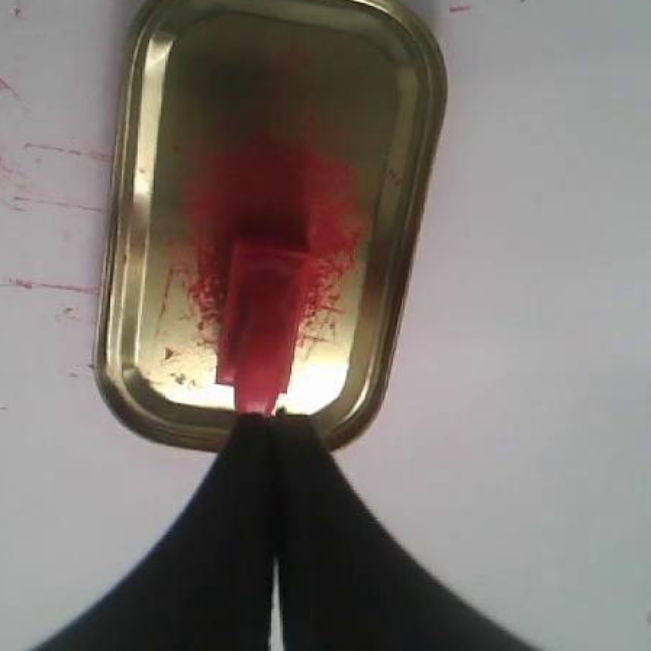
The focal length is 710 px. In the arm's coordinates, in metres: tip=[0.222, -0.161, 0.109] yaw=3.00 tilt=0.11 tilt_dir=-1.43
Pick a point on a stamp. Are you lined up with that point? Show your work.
Stamp: at (264, 322)
Spot straight below the gripper: (276, 326)
Gap right in the picture ≈ -0.003 m
Gap up in the picture ≈ 0.001 m
Picture right, in the arm's axes = (cos(yaw), sin(yaw)) = (cos(3.00), sin(3.00)) = (-0.990, 0.141)
Picture up, in the arm's axes = (-sin(yaw), cos(yaw)) = (-0.141, -0.990)
Move = gap right · picture right + gap up · picture up = -0.003 · (-0.990, 0.141) + 0.001 · (-0.141, -0.990) = (0.003, -0.001) m
Goal = tip + move = (0.222, -0.161) + (0.003, -0.001) = (0.225, -0.162) m
Length of the move = √(0.003² + (-0.001)²) = 0.003 m
Lined up (within 0.02 m)? 0.003 < 0.02, so yes
